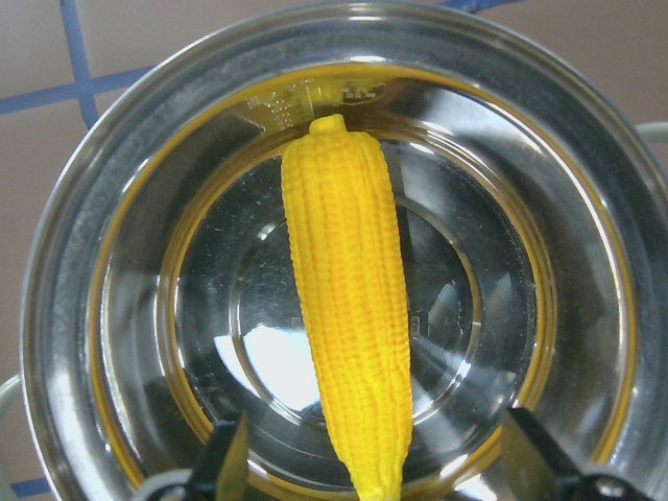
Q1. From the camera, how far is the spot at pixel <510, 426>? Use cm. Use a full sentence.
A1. From the lens, the spot at pixel <510, 426> is about 14.9 cm away.

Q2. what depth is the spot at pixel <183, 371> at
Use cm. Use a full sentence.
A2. From where the picture was taken, the spot at pixel <183, 371> is about 24.0 cm away.

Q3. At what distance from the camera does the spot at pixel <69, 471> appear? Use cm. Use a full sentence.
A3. Along the camera's viewing axis, the spot at pixel <69, 471> is 17.1 cm out.

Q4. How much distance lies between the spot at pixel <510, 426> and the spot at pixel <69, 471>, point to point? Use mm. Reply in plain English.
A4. Straight-line distance, the spot at pixel <510, 426> to the spot at pixel <69, 471>: 152 mm.

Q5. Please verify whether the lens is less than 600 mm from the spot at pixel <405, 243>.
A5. Yes.

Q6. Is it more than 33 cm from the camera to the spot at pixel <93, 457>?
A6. No.

